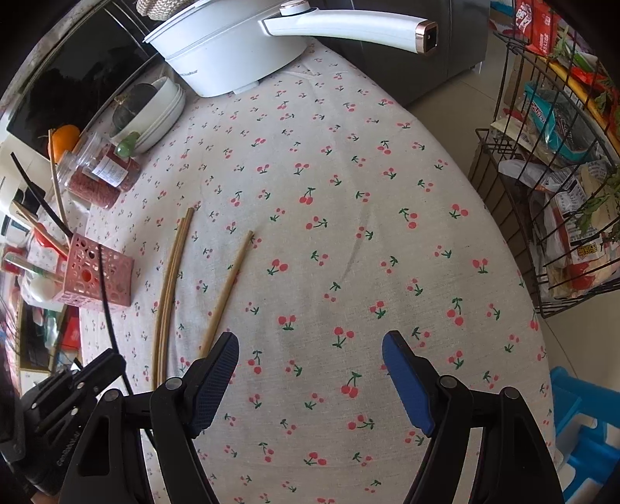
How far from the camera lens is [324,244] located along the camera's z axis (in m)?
0.183

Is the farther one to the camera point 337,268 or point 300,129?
point 300,129

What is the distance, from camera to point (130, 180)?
11.48 inches

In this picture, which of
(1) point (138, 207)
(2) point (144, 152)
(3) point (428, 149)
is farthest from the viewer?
(2) point (144, 152)

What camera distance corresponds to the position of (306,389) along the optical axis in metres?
0.157

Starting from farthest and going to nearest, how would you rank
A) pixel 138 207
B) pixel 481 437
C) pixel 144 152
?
pixel 144 152 → pixel 138 207 → pixel 481 437

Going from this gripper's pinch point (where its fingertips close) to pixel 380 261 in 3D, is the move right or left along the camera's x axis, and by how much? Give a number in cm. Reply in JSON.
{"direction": "right", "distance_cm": 4.8}

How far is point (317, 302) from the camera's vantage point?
0.567 ft

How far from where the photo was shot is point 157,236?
0.248 m

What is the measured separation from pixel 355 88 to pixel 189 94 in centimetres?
34.6

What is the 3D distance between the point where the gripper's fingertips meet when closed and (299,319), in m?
0.045

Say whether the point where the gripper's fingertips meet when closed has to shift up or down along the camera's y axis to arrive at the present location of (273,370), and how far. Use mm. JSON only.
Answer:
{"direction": "down", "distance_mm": 37}

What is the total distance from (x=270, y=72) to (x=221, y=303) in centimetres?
32.5

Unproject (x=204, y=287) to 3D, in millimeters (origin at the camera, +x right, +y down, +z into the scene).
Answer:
(-100, 13, 206)

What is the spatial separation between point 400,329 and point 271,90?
1.099 feet

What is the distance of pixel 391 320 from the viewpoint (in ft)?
0.504

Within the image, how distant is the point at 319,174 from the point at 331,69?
0.201 meters

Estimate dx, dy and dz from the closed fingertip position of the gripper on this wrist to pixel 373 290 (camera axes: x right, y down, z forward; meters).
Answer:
(0.042, -0.024, 0.034)

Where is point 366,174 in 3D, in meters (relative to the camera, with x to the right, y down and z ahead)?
(0.047, -0.084, 0.189)

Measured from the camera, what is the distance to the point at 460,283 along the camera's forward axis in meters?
0.144

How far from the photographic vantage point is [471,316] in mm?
135

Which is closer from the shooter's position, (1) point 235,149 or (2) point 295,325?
(2) point 295,325

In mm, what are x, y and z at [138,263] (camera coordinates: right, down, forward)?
(-220, -11, 247)

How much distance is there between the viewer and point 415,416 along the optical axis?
70 millimetres

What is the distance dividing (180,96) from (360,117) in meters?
0.325

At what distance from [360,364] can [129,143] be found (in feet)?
1.344

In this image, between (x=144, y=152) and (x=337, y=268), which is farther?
(x=144, y=152)
